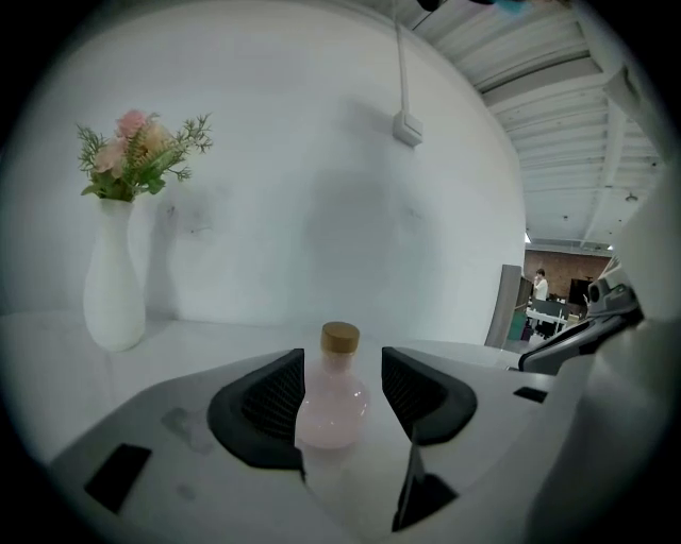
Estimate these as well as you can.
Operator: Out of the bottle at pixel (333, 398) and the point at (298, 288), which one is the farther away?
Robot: the point at (298, 288)
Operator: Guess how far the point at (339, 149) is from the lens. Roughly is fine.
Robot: 32 cm
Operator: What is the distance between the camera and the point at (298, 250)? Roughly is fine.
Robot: 31 cm
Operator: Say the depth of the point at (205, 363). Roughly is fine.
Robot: 15 cm
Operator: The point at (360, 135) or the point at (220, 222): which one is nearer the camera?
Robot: the point at (220, 222)
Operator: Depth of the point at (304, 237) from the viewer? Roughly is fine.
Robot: 32 cm
